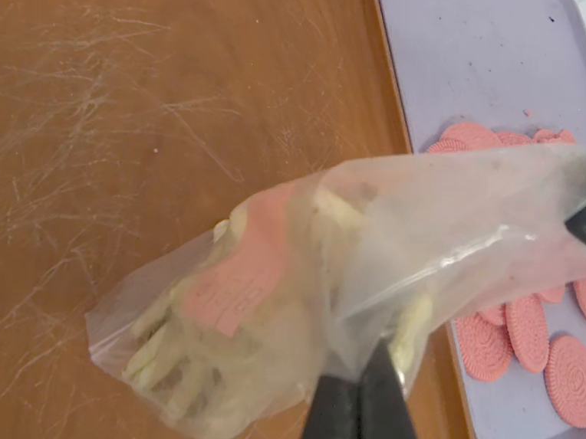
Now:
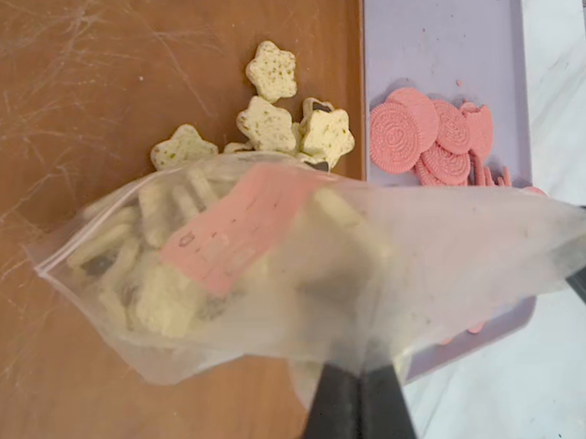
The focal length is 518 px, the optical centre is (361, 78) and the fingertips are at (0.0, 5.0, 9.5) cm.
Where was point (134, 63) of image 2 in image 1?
[146, 137]
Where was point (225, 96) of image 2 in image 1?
[249, 158]
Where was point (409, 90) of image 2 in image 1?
[466, 126]
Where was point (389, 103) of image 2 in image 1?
[443, 141]
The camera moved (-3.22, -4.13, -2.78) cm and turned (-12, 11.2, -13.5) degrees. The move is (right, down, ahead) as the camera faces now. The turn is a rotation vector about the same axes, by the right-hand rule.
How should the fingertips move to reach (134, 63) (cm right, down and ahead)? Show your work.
Match in image 1: (146, 137)
Lens distortion: small
With the camera's turn undone = (146, 137) rotated by (12, -11.2, 13.5) degrees = (17, -42)
Disparity in x = 17 − 134 = -117 px
Pixels from centre = 17 − 361 = -344 px
Depth = (focal length × move right − pixels from centre × move ahead) ÷ disparity = (518 × (-3.22) − (-344) × (-2.78)) ÷ (-117) = (-1667.96 − 956.32) ÷ (-117) = -2624.28 ÷ (-117) = 22.4 cm
Right of the camera = (x − centre x) × depth ÷ focal length = (134 − 361) × 22.4 ÷ 518 = -9.8 cm
Down from the camera = (y − centre y) × depth ÷ focal length = (63 − 78) × 22.4 ÷ 518 = -0.6 cm
Offset = (right, down, depth) − fingertips = (-9.8, -0.6, 22.4) − (0.0, 5.0, 9.5) = (-9.8, -5.6, 12.9) cm
Is that point where the fingertips would close? no
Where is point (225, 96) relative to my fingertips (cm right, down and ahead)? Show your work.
Match in image 1: (249, 158)
Lens distortion: small
With the camera's turn undone = (249, 158) rotated by (12, -11.2, 13.5) degrees = (134, 9)
Disparity in x = 134 − 225 = -91 px
Pixels from centre = 134 − 361 = -227 px
Depth = (focal length × move right − pixels from centre × move ahead) ÷ disparity = (518 × (-3.22) − (-227) × (-2.78)) ÷ (-91) = (-1667.96 − 631.06) ÷ (-91) = -2299.02 ÷ (-91) = 25.3 cm
Right of the camera = (x − centre x) × depth ÷ focal length = (225 − 361) × 25.3 ÷ 518 = -6.6 cm
Down from the camera = (y − centre y) × depth ÷ focal length = (96 − 78) × 25.3 ÷ 518 = 0.9 cm
Offset = (right, down, depth) − fingertips = (-6.6, 0.9, 25.3) − (0.0, 5.0, 9.5) = (-6.6, -4.1, 15.8) cm
Is that point where the fingertips would close? no
